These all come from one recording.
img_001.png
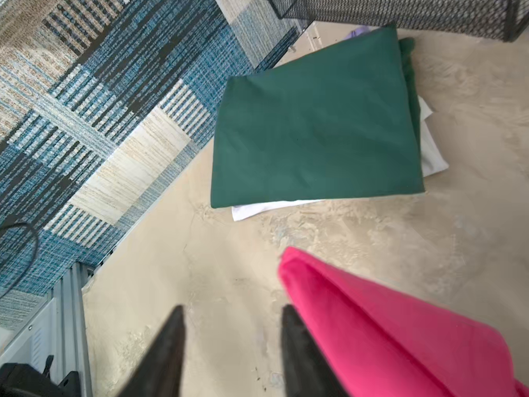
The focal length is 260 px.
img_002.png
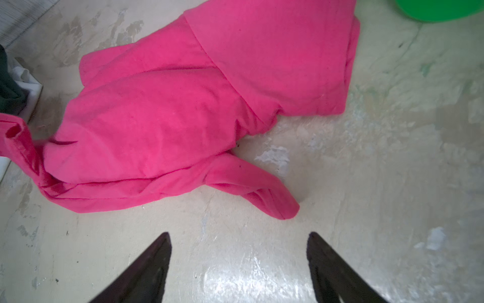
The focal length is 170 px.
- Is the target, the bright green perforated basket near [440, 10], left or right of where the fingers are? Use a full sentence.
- The lateral correction needed for the bright green perforated basket near [440, 10] is to the right.
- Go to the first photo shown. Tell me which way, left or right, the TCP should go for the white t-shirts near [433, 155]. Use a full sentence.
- To line up with the white t-shirts near [433, 155], the gripper must shift right.
